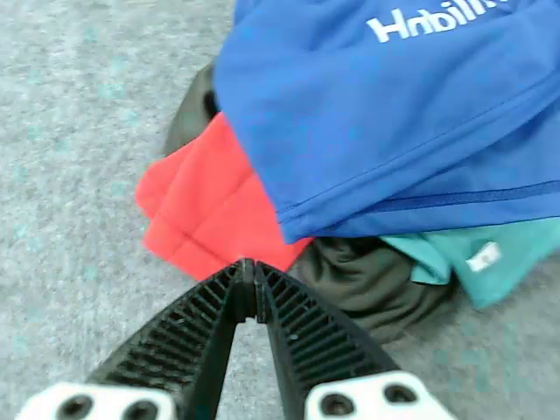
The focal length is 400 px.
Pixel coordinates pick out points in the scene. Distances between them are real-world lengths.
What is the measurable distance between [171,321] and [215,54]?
227 millimetres

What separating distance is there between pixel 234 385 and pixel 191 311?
0.508ft

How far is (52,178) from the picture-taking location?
0.880 ft

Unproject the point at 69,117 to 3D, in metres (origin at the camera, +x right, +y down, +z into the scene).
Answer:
(-0.138, -0.061, 0.276)

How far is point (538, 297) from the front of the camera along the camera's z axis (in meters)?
0.241

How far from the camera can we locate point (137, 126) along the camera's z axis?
0.273 metres

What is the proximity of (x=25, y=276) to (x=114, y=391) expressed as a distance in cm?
22.4

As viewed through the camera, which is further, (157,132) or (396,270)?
(157,132)

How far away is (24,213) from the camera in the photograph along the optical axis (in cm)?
26.4

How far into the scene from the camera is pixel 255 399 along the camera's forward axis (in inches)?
9.30

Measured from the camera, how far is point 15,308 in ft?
0.830

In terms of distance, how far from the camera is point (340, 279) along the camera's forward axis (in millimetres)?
214

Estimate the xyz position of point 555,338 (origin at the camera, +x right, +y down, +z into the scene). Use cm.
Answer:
(17.1, 7.9, 23.7)

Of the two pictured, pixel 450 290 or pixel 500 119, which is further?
pixel 450 290

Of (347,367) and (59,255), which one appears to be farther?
(59,255)

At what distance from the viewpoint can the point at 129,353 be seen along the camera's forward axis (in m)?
0.088

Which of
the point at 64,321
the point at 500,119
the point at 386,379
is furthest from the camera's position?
the point at 64,321

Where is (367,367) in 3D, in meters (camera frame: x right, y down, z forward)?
(0.021, 0.035, 0.086)

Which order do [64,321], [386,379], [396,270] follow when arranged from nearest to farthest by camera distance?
1. [386,379]
2. [396,270]
3. [64,321]

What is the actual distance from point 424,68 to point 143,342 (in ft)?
0.511

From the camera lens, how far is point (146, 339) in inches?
3.62

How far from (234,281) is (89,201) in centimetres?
18.0

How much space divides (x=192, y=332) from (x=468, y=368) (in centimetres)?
20.4
